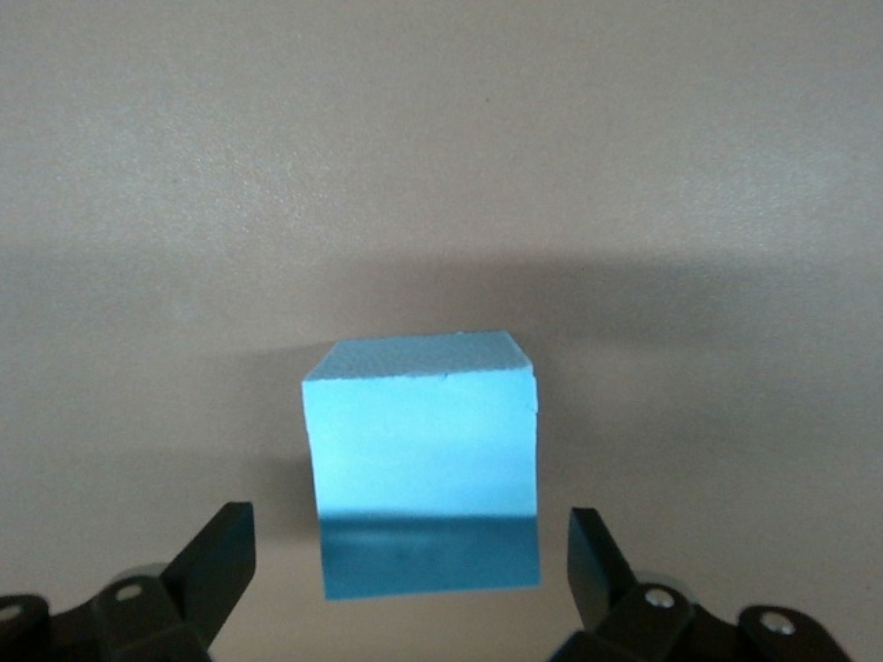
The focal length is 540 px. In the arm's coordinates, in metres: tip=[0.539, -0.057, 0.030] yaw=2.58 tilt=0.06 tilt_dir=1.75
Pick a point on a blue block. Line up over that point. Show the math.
Blue block: pixel (421, 462)
Spot straight below the gripper: (412, 539)
Error right in the image ≈ 0.004 m
Error up in the image ≈ 0.037 m
Image right, in the arm's axes = (cos(yaw), sin(yaw)) = (cos(2.58), sin(2.58)) = (-0.846, 0.533)
Image up, in the arm's axes = (-sin(yaw), cos(yaw)) = (-0.533, -0.846)
Move = error right · image right + error up · image up = 0.004 · (-0.846, 0.533) + 0.037 · (-0.533, -0.846) = (-0.023, -0.029) m
Target = tip + move = (0.539, -0.057) + (-0.023, -0.029) = (0.516, -0.086) m
Distance to move = √((-0.023)² + (-0.029)²) = 0.037 m
Lined up before moving (within 0.02 m)? 0.037 ≥ 0.02, so no
